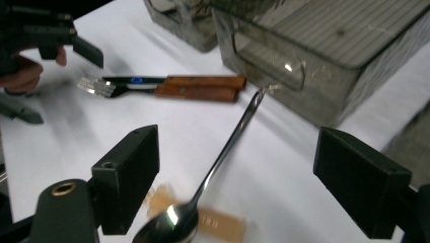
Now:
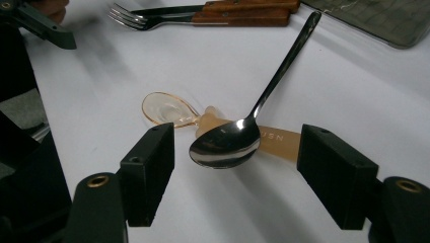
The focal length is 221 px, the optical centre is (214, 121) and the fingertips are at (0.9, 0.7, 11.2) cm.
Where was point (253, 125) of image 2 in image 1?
[192, 212]
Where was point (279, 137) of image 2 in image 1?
[214, 224]
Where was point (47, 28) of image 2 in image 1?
[15, 112]
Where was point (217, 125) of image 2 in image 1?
[163, 208]
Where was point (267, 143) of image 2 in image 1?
[205, 229]
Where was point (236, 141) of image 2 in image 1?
[168, 237]
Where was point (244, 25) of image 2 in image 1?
[199, 100]
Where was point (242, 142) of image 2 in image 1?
[174, 237]
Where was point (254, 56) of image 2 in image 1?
[205, 131]
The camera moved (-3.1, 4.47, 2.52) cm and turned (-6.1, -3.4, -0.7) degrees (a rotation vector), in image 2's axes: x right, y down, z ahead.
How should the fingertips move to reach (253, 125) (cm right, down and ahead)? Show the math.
In image 1: (192, 212)
Lens distortion: small
With the camera's turn undone = (192, 212) rotated by (6.1, 3.4, 0.7) degrees = (205, 185)
Shift in y = 185 - 125 = 60 px
Pixels from centre = 185 - 121 = 64 px
Depth = (focal length * move down - pixels from centre * move ahead) / shift = (221 * 4.47 - 64 * 2.52) / 60 = (987.87 - 161.28) / 60 = 826.59 / 60 = 13.8 cm
Right of the camera = (x - centre x) * depth / focal length = (253 - 214) * 13.8 / 221 = 2.4 cm
Down from the camera = (y - centre y) * depth / focal length = (125 - 121) * 13.8 / 221 = 0.2 cm
Offset = (right, down, depth) - fingertips = (2.4, 0.2, 13.8) - (0.9, 0.7, 11.2) = (1.5, -0.5, 2.6) cm
If I closed now, would that point be between the fingertips? no
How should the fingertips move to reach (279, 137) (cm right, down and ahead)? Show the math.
In image 1: (214, 224)
Lens distortion: small
With the camera's turn undone = (214, 224) rotated by (6.1, 3.4, 0.7) degrees = (226, 197)
Shift in y = 197 - 137 = 60 px
Pixels from centre = 197 - 121 = 76 px
Depth = (focal length * move down - pixels from centre * move ahead) / shift = (221 * 4.47 - 76 * 2.52) / 60 = (987.87 - 191.52) / 60 = 796.35 / 60 = 13.3 cm
Right of the camera = (x - centre x) * depth / focal length = (279 - 214) * 13.3 / 221 = 3.9 cm
Down from the camera = (y - centre y) * depth / focal length = (137 - 121) * 13.3 / 221 = 1.0 cm
Offset = (right, down, depth) - fingertips = (3.9, 1.0, 13.3) - (0.9, 0.7, 11.2) = (3.0, 0.3, 2.1) cm
If I closed now, would that point be between the fingertips? no
